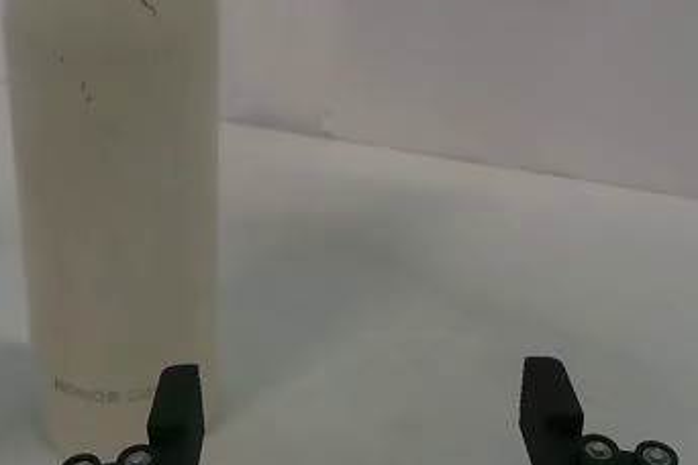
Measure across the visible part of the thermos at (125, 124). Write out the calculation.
True size ≈ 6.7 cm
Opposite edges: (11, 124), (217, 124)
Size in the image = 217 − 11 = 206 px
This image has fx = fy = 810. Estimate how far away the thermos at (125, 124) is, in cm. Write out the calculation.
Depth = focal length × true size / size in the image = 810 × 6.7 / 206 = 26.3 cm
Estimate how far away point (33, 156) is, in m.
0.26
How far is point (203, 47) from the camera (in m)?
0.26
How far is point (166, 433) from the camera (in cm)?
15.5
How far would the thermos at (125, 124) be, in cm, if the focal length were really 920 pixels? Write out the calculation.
Depth = focal length × true size / size in the image = 920 × 6.7 / 206 = 29.9 cm
